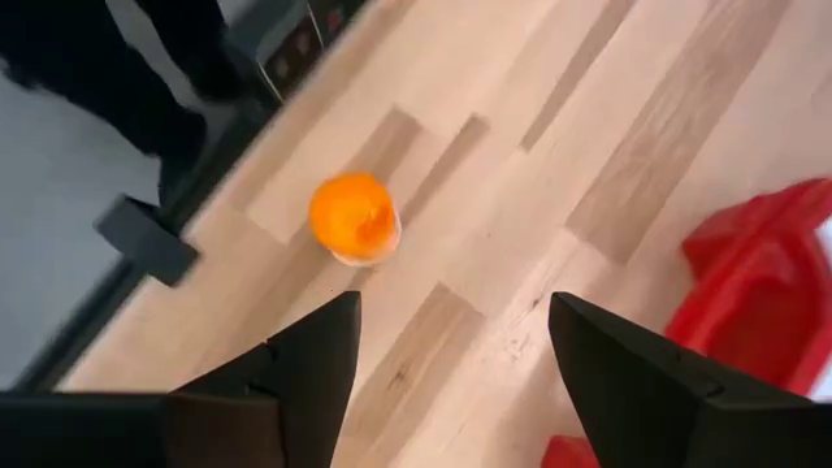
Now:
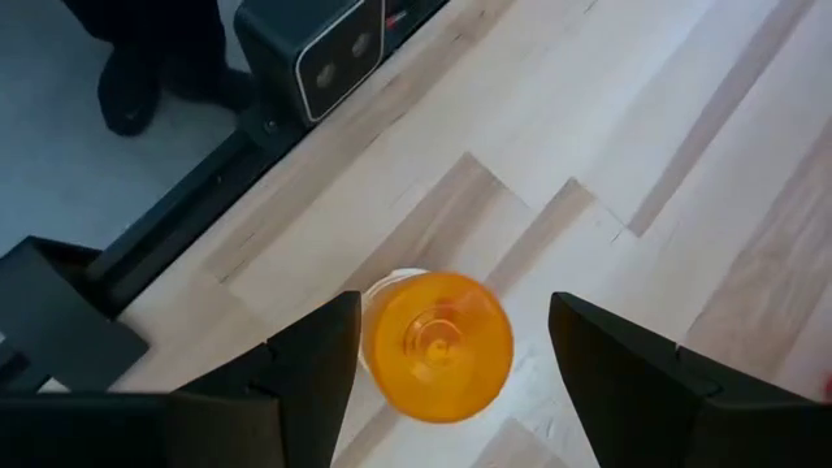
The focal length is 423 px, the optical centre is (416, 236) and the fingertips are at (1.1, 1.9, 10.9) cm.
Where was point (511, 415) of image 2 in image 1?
[437, 278]
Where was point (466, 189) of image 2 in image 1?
[395, 131]
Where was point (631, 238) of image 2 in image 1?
[521, 154]
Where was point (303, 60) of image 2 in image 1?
[265, 61]
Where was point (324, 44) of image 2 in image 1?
[275, 48]
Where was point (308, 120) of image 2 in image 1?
[278, 98]
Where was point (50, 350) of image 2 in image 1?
[145, 259]
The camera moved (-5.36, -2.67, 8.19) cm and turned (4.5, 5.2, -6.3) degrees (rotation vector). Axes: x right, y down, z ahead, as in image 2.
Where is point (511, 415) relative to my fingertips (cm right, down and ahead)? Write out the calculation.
In image 1: (437, 278)
Lens distortion: small
Corrected for the turn = (437, 278) rotated by (-4.5, -5.2, 6.3) degrees = (392, 312)
Shift in x = 392 - 511 = -119 px
Pixels from centre = 392 - 416 = -24 px
Depth = (focal length × move right - pixels from centre × move ahead) / shift = (423 × (-5.36) - (-24) × 8.19) / (-119) = (-2267.28 - (-196.56)) / (-119) = -2070.72 / (-119) = 17.4 cm
Right of the camera = (x - centre x) × depth / focal length = (511 - 416) × 17.4 / 423 = 3.9 cm
Down from the camera = (y - centre y) × depth / focal length = (415 - 236) × 17.4 / 423 = 7.4 cm
From the fingertips = (right, down, depth) - fingertips = (3.9, 7.4, 17.4) - (1.1, 1.9, 10.9) = (2.8, 5.5, 6.5) cm
Between the fingers? no
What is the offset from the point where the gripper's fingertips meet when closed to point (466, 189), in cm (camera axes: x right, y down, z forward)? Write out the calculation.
In image 1: (395, 131)
Lens distortion: small
Corrected for the turn = (395, 131) rotated by (-4.5, -5.2, 6.3) degrees = (367, 161)
Shift in x = 367 - 466 = -99 px
Pixels from centre = 367 - 416 = -49 px
Depth = (focal length × move right - pixels from centre × move ahead) / shift = (423 × (-5.36) - (-49) × 8.19) / (-99) = (-2267.28 - (-401.31)) / (-99) = -1865.97 / (-99) = 18.8 cm
Right of the camera = (x - centre x) × depth / focal length = (466 - 416) × 18.8 / 423 = 2.2 cm
Down from the camera = (y - centre y) × depth / focal length = (189 - 236) × 18.8 / 423 = -2.1 cm
From the fingertips = (right, down, depth) - fingertips = (2.2, -2.1, 18.8) - (1.1, 1.9, 10.9) = (1.1, -4.0, 7.9) cm
Between the fingers? no
